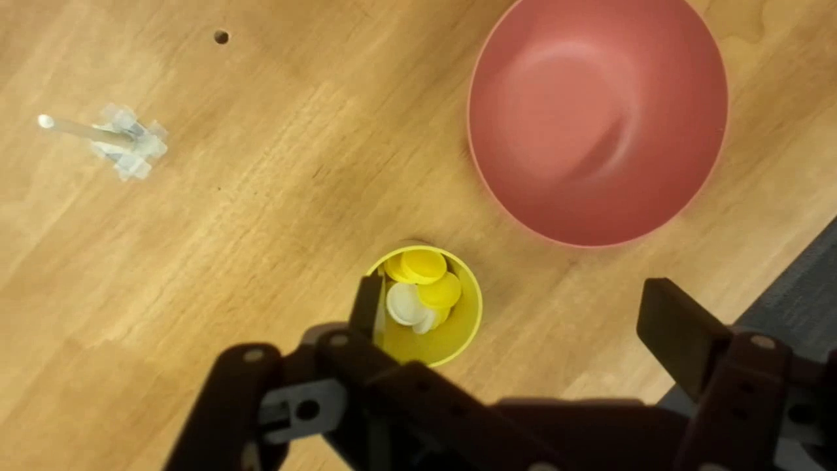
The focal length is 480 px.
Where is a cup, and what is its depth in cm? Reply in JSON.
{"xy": [463, 330], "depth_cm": 30.7}
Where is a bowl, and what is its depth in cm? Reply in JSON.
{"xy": [562, 111], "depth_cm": 36.0}
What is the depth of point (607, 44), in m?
0.346
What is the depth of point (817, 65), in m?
0.372
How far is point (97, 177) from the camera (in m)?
0.339
